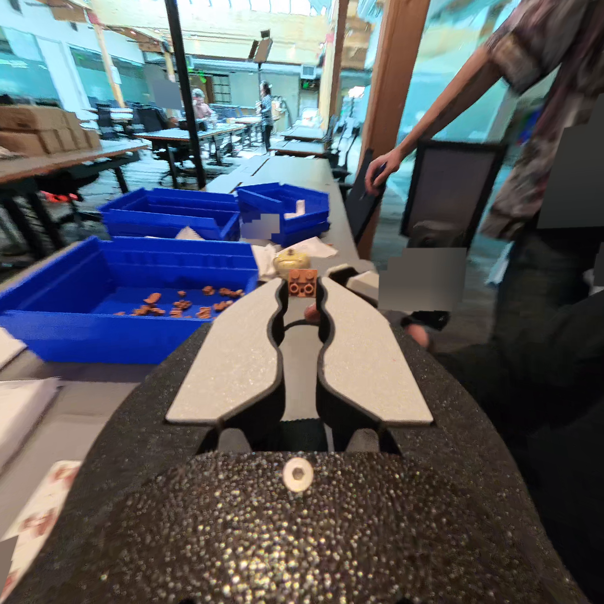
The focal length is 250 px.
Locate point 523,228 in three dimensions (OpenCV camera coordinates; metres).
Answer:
(0.654, -0.216, 0.748)

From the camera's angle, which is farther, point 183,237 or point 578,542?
point 183,237

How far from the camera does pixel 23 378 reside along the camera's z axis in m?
0.332

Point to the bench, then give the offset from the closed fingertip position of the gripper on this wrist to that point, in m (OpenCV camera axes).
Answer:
[98,405], offset (-0.248, 0.137, 0.167)

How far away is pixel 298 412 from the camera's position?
1.039 ft

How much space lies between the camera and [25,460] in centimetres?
25.9

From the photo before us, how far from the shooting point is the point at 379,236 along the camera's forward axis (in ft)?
9.630

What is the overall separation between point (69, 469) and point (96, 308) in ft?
0.923

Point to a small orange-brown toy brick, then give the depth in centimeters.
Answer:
[302,283], 13.6 centimeters

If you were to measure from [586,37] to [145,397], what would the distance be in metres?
1.033

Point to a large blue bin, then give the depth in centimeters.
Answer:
[65, 284], 38.8 centimeters

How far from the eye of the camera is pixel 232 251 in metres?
0.467

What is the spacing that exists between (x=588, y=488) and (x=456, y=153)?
0.785 meters

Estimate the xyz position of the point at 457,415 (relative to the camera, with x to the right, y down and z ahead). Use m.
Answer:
(0.039, 0.029, 0.064)

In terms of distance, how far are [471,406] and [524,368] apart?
333 millimetres

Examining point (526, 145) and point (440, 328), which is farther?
point (526, 145)

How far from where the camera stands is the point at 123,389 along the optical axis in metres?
0.328

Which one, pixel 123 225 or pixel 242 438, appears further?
pixel 123 225

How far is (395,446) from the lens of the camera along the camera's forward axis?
58 millimetres

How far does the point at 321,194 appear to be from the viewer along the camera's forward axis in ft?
2.976
